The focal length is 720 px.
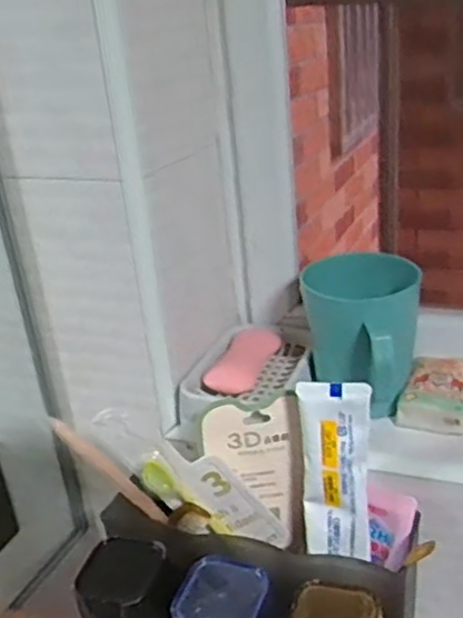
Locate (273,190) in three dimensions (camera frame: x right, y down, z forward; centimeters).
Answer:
(3.3, -9.2, 56.9)

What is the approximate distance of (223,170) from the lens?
59.8 cm

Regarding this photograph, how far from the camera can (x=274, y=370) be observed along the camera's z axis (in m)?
0.582

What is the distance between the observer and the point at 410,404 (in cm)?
51.9

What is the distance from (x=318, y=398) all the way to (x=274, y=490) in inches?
3.76

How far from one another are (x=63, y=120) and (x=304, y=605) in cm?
35.1

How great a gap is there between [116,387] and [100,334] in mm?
45

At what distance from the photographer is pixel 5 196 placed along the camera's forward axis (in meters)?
0.530

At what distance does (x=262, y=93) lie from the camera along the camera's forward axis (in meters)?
0.546

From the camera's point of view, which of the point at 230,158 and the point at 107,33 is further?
the point at 230,158

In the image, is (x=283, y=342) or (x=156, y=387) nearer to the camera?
(x=156, y=387)

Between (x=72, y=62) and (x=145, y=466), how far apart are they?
10.26 inches

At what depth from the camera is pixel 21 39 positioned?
1.566ft

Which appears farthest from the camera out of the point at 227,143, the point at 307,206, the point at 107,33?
the point at 307,206

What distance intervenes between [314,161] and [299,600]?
4.985 ft

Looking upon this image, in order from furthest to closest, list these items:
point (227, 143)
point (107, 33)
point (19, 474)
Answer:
point (19, 474), point (227, 143), point (107, 33)

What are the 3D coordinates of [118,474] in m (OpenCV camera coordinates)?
(-0.078, 0.114, 0.494)

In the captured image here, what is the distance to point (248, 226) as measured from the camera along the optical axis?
602 mm

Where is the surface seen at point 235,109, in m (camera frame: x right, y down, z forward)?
(0.004, -0.154, 0.569)

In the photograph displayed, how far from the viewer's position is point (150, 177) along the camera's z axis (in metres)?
0.536

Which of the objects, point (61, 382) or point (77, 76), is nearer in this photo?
point (77, 76)

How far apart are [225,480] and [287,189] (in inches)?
9.04

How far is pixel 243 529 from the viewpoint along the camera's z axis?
1.655ft
